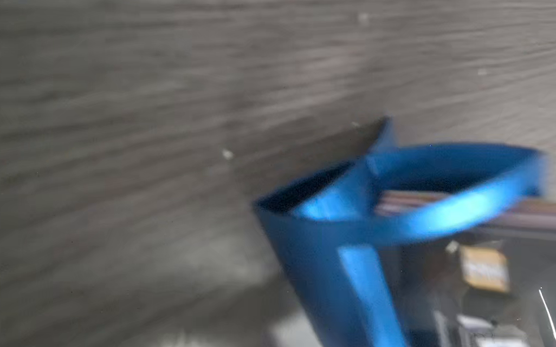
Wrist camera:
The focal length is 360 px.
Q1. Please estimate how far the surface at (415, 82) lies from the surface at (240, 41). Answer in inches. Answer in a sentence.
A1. Measured point to point, the surface at (415, 82) and the surface at (240, 41) are 2.0 inches apart.

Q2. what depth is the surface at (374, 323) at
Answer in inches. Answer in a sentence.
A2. The surface at (374, 323) lies at roughly 3.2 inches from the camera.

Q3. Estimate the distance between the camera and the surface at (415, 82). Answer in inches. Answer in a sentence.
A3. Seen from the camera, the surface at (415, 82) lies at a depth of 4.0 inches.

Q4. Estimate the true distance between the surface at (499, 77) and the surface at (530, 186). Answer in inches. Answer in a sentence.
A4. Measured in 3D, the distance from the surface at (499, 77) to the surface at (530, 186) is 2.9 inches.

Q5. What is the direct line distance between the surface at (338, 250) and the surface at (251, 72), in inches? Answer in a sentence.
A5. The 3D distance between the surface at (338, 250) and the surface at (251, 72) comes to 1.5 inches.

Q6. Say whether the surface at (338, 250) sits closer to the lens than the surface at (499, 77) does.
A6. Yes.

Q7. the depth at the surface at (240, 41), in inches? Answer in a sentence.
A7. The camera sees the surface at (240, 41) at a depth of 3.1 inches.

